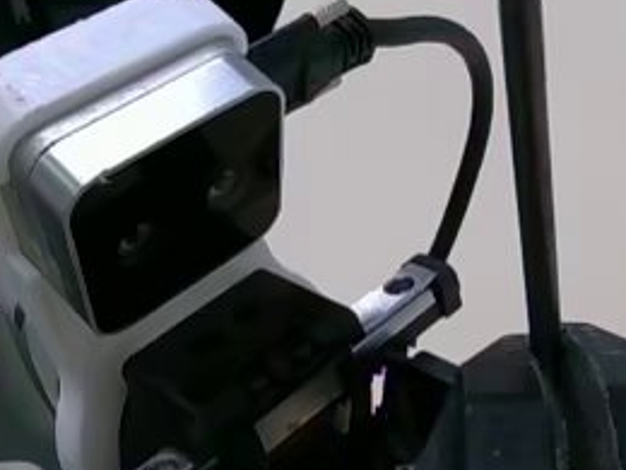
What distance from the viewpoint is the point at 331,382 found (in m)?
0.18

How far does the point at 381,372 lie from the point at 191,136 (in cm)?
6.9

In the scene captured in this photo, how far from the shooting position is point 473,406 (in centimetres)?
7.5

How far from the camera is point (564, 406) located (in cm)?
8.1

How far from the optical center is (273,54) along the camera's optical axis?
176 millimetres

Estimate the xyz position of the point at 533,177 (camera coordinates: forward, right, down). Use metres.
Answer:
(0.085, 0.020, -0.005)

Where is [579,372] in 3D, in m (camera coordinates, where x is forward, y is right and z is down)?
(0.080, 0.023, 0.012)

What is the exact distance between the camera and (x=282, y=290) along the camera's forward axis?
19.2 cm

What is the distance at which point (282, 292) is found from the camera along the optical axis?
0.626ft

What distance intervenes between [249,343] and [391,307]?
0.03 m

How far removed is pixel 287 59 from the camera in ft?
0.58

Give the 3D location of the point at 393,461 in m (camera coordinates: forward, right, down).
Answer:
(0.196, 0.017, 0.048)

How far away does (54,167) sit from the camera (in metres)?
0.14

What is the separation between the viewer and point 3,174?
0.15 meters
